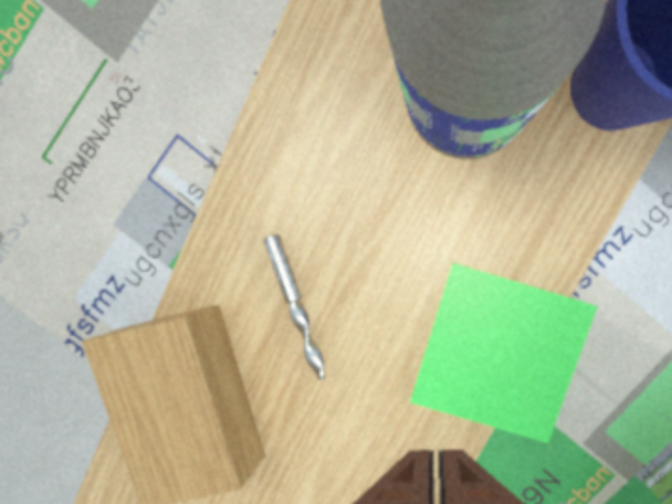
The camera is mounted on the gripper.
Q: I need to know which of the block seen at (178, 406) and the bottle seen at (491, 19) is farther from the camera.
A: block
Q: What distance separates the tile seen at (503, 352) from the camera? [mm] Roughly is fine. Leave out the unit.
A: 283
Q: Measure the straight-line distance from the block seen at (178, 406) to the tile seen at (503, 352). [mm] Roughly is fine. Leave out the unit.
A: 173
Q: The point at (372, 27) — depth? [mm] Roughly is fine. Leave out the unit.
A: 293
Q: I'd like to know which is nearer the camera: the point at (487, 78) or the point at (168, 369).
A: point at (487, 78)
